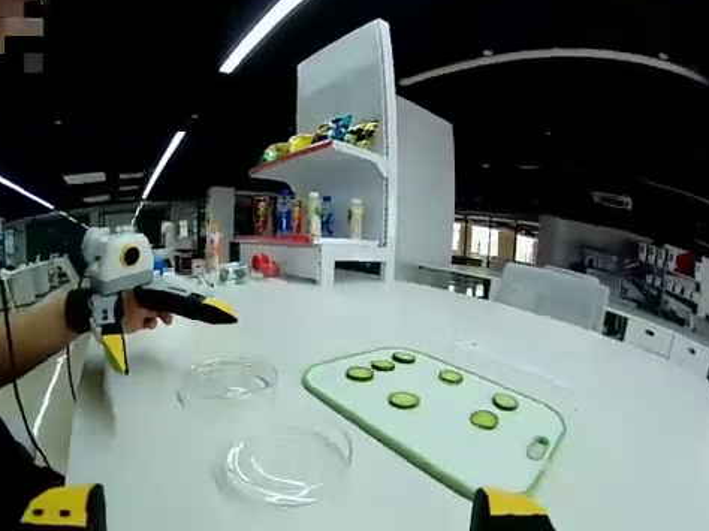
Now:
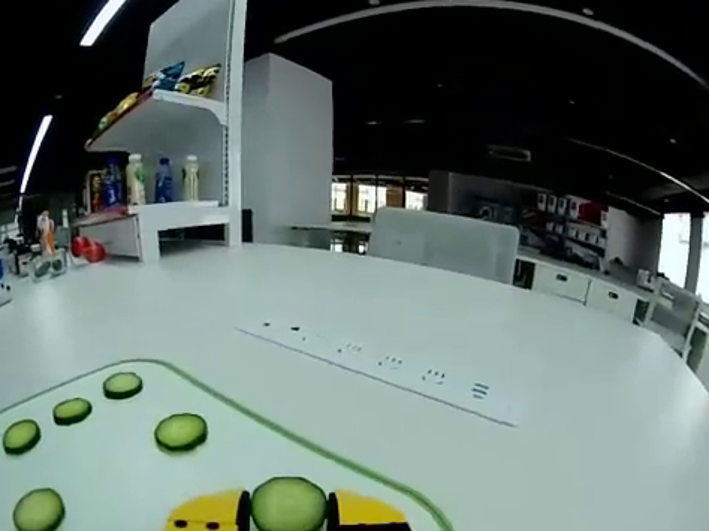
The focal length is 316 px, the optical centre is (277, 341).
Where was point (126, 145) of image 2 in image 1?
[287, 178]
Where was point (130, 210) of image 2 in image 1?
[315, 240]
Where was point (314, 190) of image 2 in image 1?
[438, 233]
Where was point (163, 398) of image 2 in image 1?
[430, 365]
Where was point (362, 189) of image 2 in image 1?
[476, 230]
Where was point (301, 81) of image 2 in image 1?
[425, 125]
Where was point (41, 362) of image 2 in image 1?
[317, 342]
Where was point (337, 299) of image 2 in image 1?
[488, 331]
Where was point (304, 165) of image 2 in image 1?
[430, 207]
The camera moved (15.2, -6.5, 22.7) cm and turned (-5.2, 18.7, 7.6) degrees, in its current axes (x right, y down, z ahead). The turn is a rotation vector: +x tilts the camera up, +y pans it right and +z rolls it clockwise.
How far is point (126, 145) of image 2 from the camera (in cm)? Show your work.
Same point in image 1: (287, 178)
Lens distortion: too large to triangulate
Estimated depth ≈ 110.8 cm
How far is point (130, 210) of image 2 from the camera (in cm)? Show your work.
Same point in image 1: (315, 240)
Lens distortion: too large to triangulate
Estimated depth ≈ 76.4 cm
